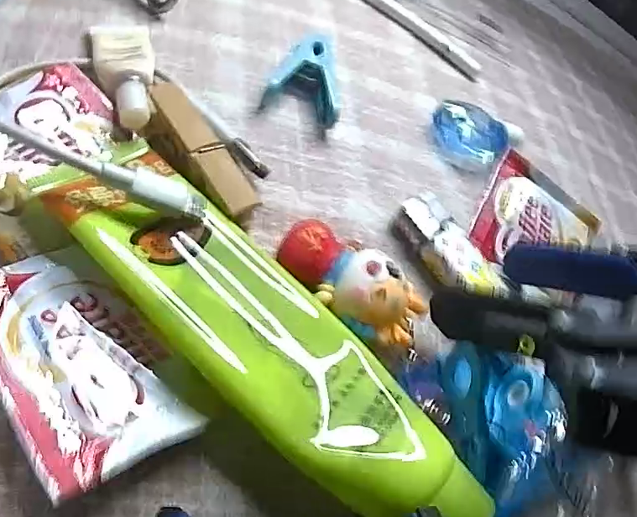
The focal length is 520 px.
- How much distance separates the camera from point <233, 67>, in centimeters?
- 19.6 centimeters
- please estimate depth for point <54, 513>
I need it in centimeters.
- 9.8 centimeters
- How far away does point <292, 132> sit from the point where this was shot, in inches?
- 7.5 inches
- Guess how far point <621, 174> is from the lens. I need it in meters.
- 0.322 meters
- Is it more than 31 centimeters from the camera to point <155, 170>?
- no
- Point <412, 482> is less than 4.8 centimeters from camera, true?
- no
